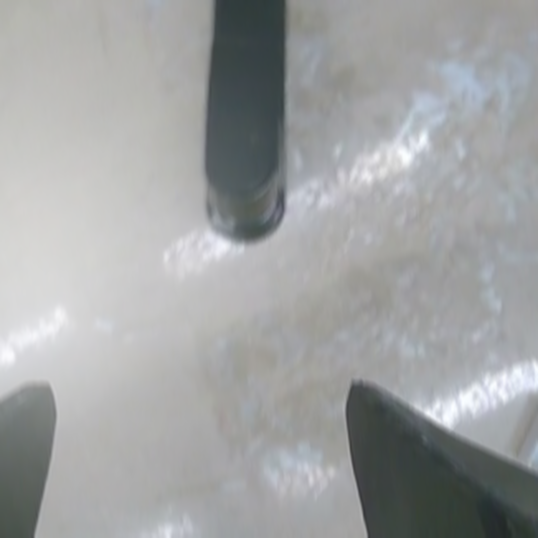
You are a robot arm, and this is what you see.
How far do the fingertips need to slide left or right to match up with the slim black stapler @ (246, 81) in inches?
0.7 right

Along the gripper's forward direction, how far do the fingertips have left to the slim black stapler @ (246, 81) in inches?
5.5

